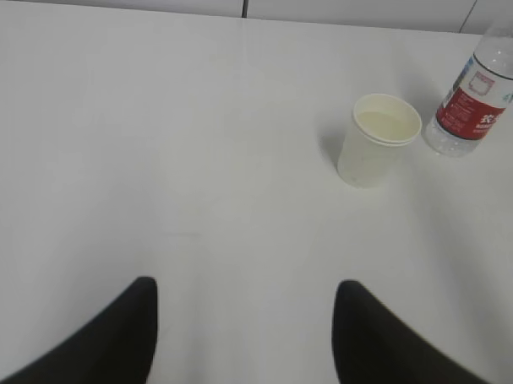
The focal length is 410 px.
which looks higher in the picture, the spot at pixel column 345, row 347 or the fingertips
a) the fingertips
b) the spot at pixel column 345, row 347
a
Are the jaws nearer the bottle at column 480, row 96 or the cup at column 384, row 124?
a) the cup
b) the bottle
a
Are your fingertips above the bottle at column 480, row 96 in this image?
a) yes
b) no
b
